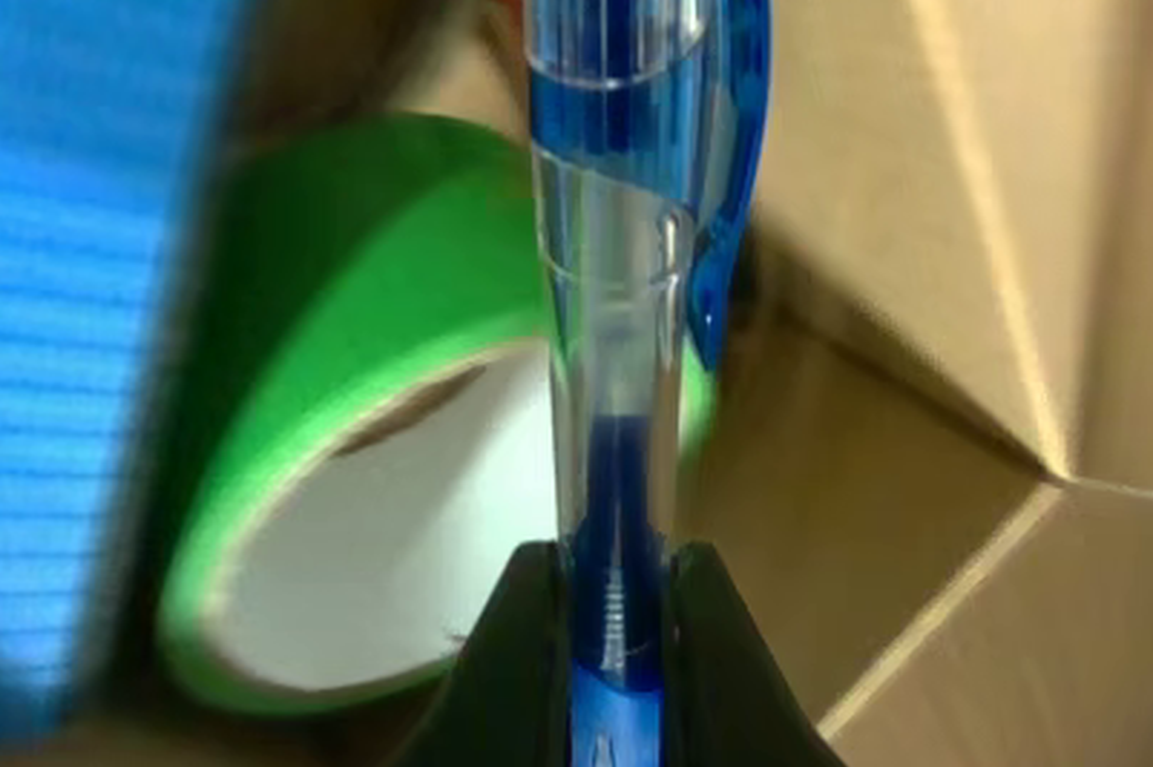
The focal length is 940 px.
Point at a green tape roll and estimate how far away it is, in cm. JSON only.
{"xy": [283, 587], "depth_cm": 12.9}
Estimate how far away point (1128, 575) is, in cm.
44.5
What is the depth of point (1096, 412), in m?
0.162
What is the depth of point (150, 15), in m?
0.085
